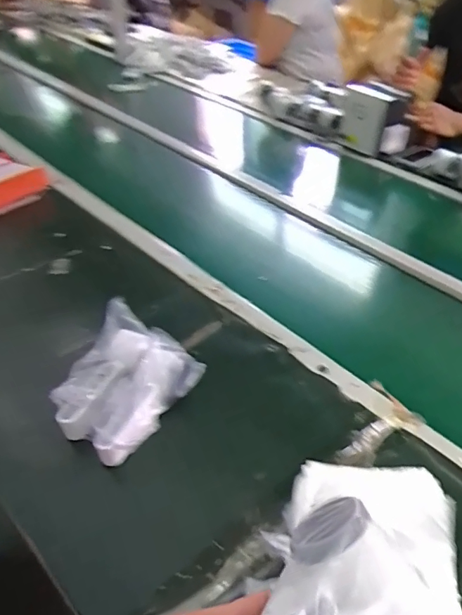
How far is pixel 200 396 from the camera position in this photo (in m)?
0.64

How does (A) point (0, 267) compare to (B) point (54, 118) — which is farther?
(B) point (54, 118)

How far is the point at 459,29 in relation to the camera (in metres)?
1.42

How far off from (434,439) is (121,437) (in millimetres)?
388

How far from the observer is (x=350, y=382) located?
645 millimetres

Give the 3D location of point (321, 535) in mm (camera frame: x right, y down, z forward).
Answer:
(59, 148, 284)

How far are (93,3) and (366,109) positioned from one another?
1719 millimetres

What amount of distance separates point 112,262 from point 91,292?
0.282 ft

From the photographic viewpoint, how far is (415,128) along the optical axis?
1318mm

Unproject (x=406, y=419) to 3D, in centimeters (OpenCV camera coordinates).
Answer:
(23.5, 15.1, 59.5)

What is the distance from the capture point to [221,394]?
0.63 m

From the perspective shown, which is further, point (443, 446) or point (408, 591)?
point (443, 446)

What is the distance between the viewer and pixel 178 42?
188.3cm

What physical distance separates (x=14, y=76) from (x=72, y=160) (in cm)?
41.6

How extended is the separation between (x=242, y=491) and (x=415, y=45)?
1228 mm

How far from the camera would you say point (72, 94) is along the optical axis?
1.76 m

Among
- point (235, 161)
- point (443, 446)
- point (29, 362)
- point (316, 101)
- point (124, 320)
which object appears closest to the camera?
point (443, 446)

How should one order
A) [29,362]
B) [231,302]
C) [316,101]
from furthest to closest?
[316,101]
[231,302]
[29,362]

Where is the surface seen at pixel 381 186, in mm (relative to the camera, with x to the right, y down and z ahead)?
(414, -325, 1295)

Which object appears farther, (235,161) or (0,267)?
(235,161)

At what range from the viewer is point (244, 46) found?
2189 mm

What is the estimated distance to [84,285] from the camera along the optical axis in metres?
0.84

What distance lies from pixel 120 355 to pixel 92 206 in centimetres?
54.2
